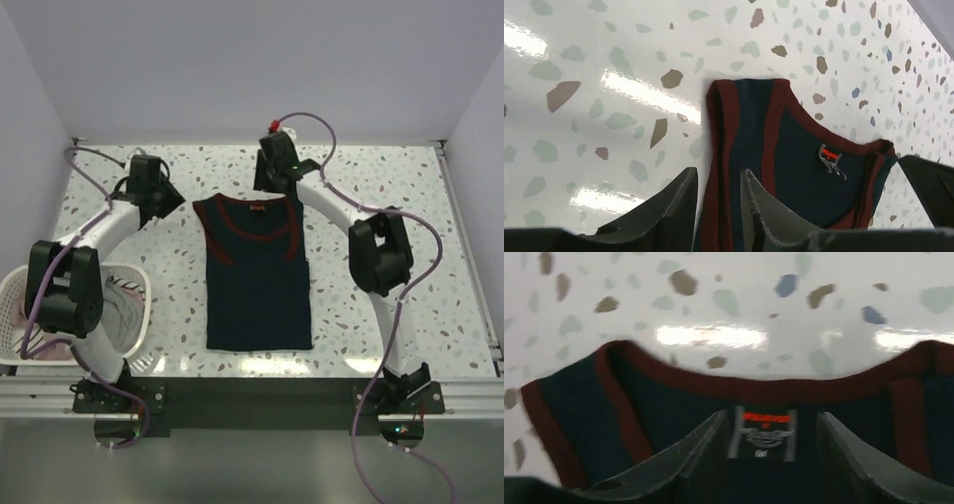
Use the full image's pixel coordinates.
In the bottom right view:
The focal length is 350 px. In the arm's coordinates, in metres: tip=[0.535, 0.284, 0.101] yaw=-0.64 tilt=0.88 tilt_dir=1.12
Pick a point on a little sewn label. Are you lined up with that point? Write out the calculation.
Little sewn label: at (764, 431)
Where the gripper would land if lowered vertically: (799, 404)
Gap right in the image ~ -0.023 m
Gap up in the image ~ -0.017 m
Image right, in the arm's axes = (cos(yaw), sin(yaw)) = (cos(-0.64), sin(-0.64)) = (0.802, -0.597)
Image up, in the arm's axes = (-sin(yaw), cos(yaw)) = (0.597, 0.802)
Move = gap right * image right + gap up * image up = -0.023 * (0.802, -0.597) + (-0.017) * (0.597, 0.802) = (-0.029, 0.000) m
New position = tip + move = (0.535, 0.284) + (-0.029, 0.000) = (0.506, 0.284) m
Distance to move = sqrt((-0.029)**2 + 0.000**2) = 0.029 m
Lined up (within 0.02 m)? 0.029 >= 0.02, so no
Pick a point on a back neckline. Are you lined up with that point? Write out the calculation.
Back neckline: at (777, 386)
Where the gripper would land if lowered vertically: (799, 404)
Gap right in the image ~ -0.015 m
Gap up in the image ~ 0.011 m
Image right, in the arm's axes = (cos(yaw), sin(yaw)) = (cos(-0.64), sin(-0.64)) = (0.802, -0.597)
Image up, in the arm's axes = (-sin(yaw), cos(yaw)) = (0.597, 0.802)
Move = gap right * image right + gap up * image up = -0.015 * (0.802, -0.597) + 0.011 * (0.597, 0.802) = (-0.005, 0.018) m
New position = tip + move = (0.535, 0.284) + (-0.005, 0.018) = (0.530, 0.302) m
Distance to move = sqrt((-0.005)**2 + 0.018**2) = 0.019 m
Lined up (within 0.02 m)? 0.019 < 0.02, so yes
